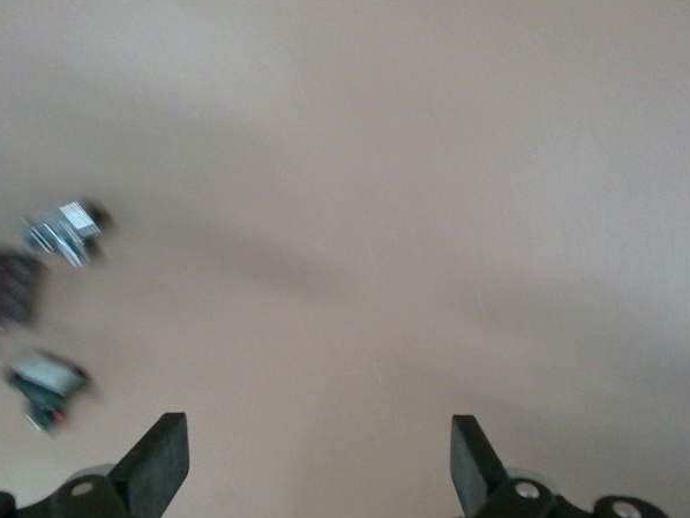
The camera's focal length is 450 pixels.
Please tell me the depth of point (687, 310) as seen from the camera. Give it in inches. Measured from the camera, point (687, 310) is 12.3 inches away.
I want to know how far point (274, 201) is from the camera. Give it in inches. Relative to the camera, point (274, 201) sits at a depth of 13.1 inches.
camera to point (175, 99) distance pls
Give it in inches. Relative to the camera, point (175, 99) sits at a depth of 12.9 inches.
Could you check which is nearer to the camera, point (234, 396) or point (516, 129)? Of point (516, 129) and point (234, 396), the one nearer the lens is point (516, 129).
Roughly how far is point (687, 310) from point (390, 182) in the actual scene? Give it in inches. The distance of point (687, 310) from point (390, 182) is about 9.1 inches.
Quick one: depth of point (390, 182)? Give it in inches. Point (390, 182) has a depth from the camera of 12.6 inches.
